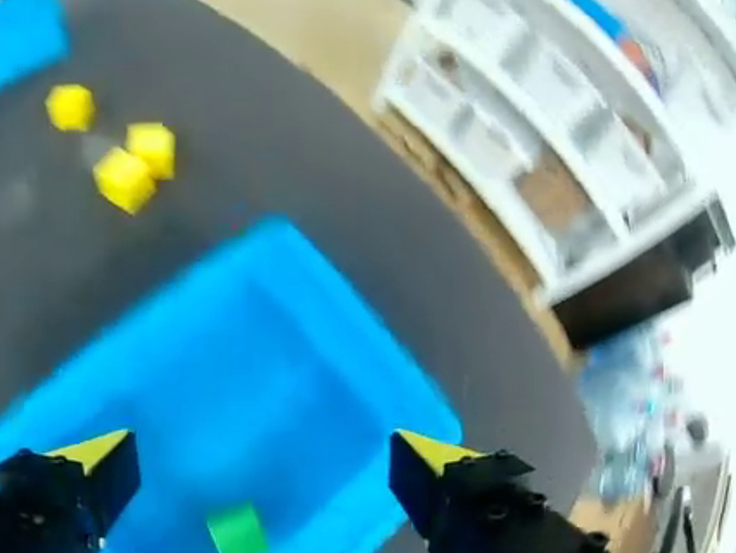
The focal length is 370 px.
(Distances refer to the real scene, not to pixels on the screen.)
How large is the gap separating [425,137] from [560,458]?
4.678ft

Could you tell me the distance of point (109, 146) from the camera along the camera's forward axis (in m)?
0.255

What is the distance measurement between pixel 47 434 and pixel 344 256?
25.8cm

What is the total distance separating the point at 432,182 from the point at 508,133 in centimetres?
41.5

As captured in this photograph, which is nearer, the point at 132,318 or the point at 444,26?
the point at 132,318

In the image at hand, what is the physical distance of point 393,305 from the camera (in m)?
0.300

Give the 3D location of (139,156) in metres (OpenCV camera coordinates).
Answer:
(-0.172, -0.100, 0.235)

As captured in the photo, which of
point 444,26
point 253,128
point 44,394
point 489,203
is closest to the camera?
point 44,394

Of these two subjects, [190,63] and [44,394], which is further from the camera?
[190,63]

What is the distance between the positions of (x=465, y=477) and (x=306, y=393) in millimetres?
183

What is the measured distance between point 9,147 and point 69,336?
225 millimetres

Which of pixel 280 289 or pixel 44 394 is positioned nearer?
pixel 44 394

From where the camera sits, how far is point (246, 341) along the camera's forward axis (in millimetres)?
237

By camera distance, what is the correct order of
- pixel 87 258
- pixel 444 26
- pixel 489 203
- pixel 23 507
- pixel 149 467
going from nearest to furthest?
pixel 23 507, pixel 149 467, pixel 87 258, pixel 444 26, pixel 489 203

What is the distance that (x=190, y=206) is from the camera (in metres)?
0.262

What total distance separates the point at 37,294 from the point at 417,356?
0.990 ft

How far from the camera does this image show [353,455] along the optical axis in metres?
0.238

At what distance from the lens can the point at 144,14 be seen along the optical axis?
0.351 m

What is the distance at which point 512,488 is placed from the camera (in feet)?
0.229

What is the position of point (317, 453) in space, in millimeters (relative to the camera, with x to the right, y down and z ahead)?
(-31, 121, 228)

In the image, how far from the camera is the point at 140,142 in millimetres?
236

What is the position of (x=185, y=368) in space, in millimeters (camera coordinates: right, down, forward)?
(-118, 61, 213)

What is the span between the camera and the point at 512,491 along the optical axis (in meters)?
0.069
